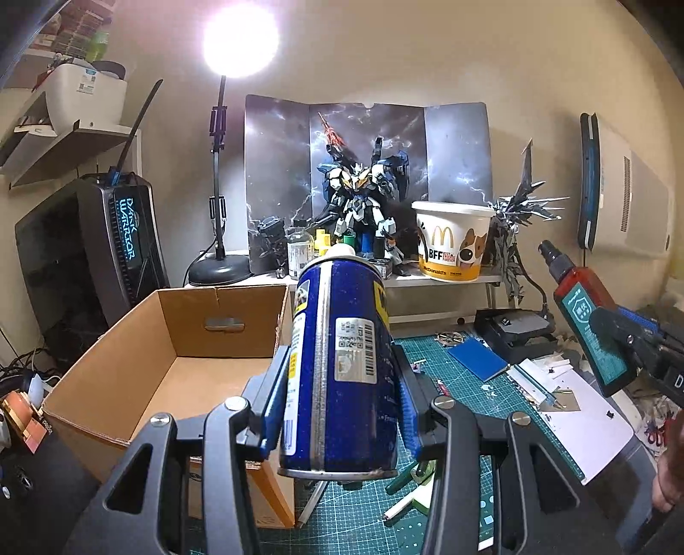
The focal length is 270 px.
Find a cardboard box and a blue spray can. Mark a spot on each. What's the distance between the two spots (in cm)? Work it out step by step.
Cardboard box: pixel (188, 349), depth ~ 47.0 cm
Blue spray can: pixel (340, 405), depth ~ 7.6 cm
Gap across the image ~ 32.8 cm
Depth gap = 47.0 - 7.6 = 39.4 cm
Straight-line distance = sqrt(gap across the image**2 + depth gap**2) = sqrt(32.8**2 + 39.4**2) = 51.3 cm
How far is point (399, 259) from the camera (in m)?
0.51
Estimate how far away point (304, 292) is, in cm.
11.2
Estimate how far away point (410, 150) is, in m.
0.56
